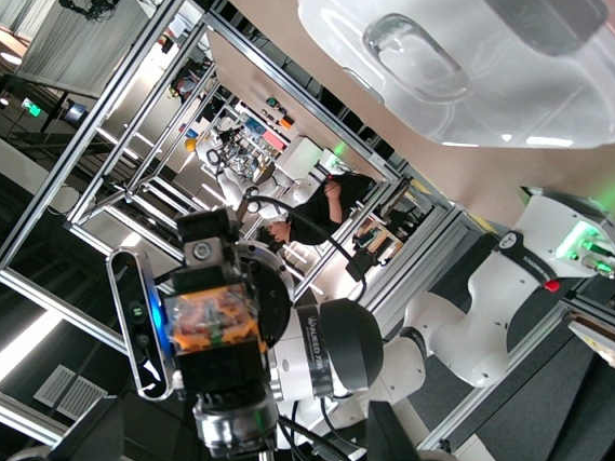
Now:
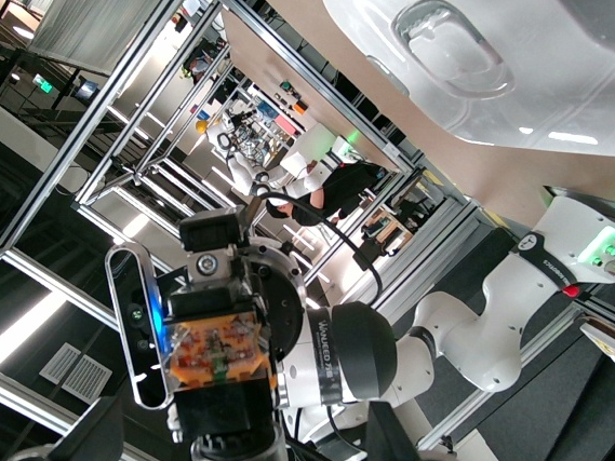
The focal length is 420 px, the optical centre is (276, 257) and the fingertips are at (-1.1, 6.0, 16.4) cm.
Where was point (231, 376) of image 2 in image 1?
[226, 340]
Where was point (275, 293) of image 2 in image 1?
[264, 283]
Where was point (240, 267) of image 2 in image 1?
[231, 253]
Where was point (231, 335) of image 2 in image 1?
[225, 304]
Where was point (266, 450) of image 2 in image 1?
[258, 404]
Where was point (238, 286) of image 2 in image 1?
[229, 269]
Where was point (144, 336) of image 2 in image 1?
[144, 333]
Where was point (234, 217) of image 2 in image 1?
[223, 211]
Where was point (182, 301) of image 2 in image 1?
[181, 278]
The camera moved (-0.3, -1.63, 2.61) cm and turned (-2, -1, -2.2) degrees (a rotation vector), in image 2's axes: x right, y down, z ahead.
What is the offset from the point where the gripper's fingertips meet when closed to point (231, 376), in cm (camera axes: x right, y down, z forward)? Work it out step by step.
Same point in image 1: (226, 340)
Lens distortion: small
Without the rotation = (226, 340) rotated by (2, 1, 2.2) degrees = (231, 323)
Disparity in y = 323 - 376 = -53 px
Pixels from centre = 323 - 257 = 66 px
Depth = (focal length * move down - pixels from centre * move ahead) / disparity = (420 * (-1.63) - 66 * 2.61) / (-53) = (-684.6 - 172.26) / (-53) = -856.86 / (-53) = 16.2 cm
Right of the camera = (x - centre x) * depth / focal length = (231 - 276) * 16.2 / 420 = -1.7 cm
Down from the camera = (y - centre y) * depth / focal length = (376 - 257) * 16.2 / 420 = 4.6 cm
From the fingertips = (right, down, depth) - fingertips = (-1.7, 4.6, 16.2) - (-1.1, 6.0, 16.4) = (-0.6, -1.4, -0.2) cm
Between the fingers? maybe
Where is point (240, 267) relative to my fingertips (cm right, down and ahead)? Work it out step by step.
Same point in image 1: (231, 253)
Lens distortion: small
Without the rotation = (231, 253) rotated by (2, 1, 2.2) degrees = (239, 237)
Disparity in y = 237 - 267 = -30 px
Pixels from centre = 237 - 257 = -20 px
Depth = (focal length * move down - pixels from centre * move ahead) / disparity = (420 * (-1.63) - (-20) * 2.61) / (-30) = (-684.6 - (-52.2)) / (-30) = -632.4 / (-30) = 21.1 cm
Right of the camera = (x - centre x) * depth / focal length = (240 - 276) * 21.1 / 420 = -1.8 cm
Down from the camera = (y - centre y) * depth / focal length = (267 - 257) * 21.1 / 420 = 0.5 cm
From the fingertips = (right, down, depth) - fingertips = (-1.8, 0.5, 21.1) - (-1.1, 6.0, 16.4) = (-0.7, -5.5, 4.7) cm
Between the fingers? no
